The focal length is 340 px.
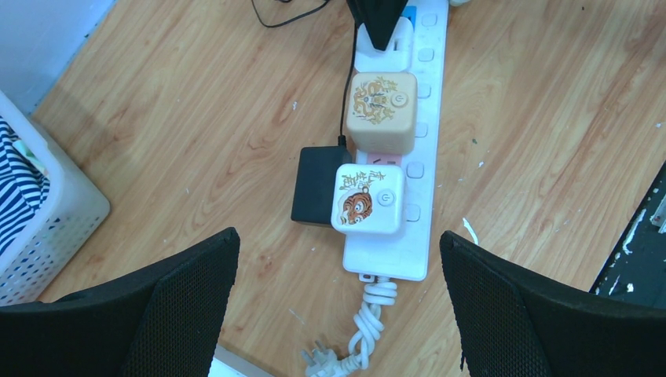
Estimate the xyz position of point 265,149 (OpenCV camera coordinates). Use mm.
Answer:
(-86, -50, 400)

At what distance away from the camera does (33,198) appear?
36.7 centimetres

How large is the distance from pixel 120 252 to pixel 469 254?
17.04 inches

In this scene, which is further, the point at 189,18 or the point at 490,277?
the point at 189,18

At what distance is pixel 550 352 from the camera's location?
70 millimetres

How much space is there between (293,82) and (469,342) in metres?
0.36

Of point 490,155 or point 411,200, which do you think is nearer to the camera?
point 411,200

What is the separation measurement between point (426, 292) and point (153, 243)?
1.044ft

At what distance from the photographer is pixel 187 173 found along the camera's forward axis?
41.5 centimetres

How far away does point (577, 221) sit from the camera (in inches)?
12.44

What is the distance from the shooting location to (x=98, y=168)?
44.5 centimetres

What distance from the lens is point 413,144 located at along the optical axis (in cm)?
31.8

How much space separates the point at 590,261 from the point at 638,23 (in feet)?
0.82

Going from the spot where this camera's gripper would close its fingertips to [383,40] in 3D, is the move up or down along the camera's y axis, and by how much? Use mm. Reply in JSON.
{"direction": "up", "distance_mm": 164}

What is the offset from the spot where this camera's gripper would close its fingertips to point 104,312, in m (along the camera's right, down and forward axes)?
(-0.045, 0.005, -0.084)

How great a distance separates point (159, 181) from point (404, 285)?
1.047 ft

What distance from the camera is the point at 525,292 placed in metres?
0.08

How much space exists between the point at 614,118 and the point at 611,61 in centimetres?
6.2

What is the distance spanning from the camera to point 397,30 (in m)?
0.34

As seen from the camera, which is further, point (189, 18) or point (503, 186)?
point (189, 18)

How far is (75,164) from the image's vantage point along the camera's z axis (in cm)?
45.3

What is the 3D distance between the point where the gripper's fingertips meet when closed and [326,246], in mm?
215

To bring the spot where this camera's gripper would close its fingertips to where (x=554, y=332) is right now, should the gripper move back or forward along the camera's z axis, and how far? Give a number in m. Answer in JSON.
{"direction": "back", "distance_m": 0.081}

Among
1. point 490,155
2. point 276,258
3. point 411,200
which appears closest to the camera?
point 411,200

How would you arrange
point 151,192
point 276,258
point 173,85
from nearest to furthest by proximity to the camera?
point 276,258 < point 151,192 < point 173,85

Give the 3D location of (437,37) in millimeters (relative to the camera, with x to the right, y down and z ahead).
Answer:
(102, -162, 352)

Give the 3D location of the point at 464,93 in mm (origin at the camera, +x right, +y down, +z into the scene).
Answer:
(136, -106, 365)
